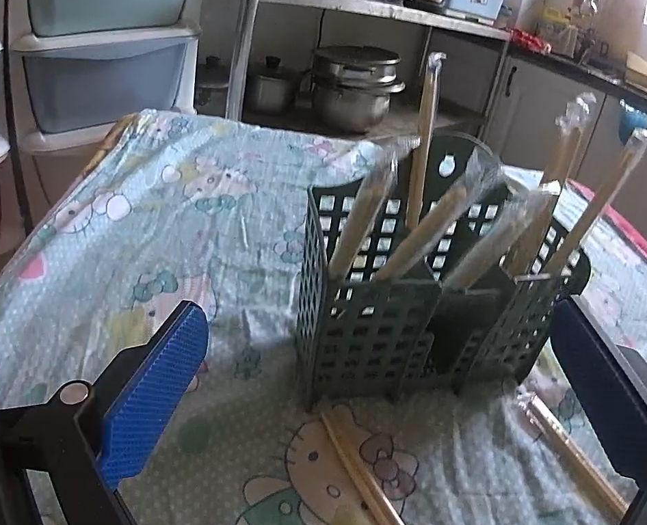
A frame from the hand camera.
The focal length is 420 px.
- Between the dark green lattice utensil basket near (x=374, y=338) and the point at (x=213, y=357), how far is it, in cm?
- 11.4 cm
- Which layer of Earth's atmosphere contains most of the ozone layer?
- The stratosphere
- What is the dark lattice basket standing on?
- A patterned tablecloth
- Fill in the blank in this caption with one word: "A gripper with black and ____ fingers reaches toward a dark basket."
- Blue
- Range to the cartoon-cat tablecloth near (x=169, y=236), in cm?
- 37.1 cm
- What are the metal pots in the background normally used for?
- Cooking food
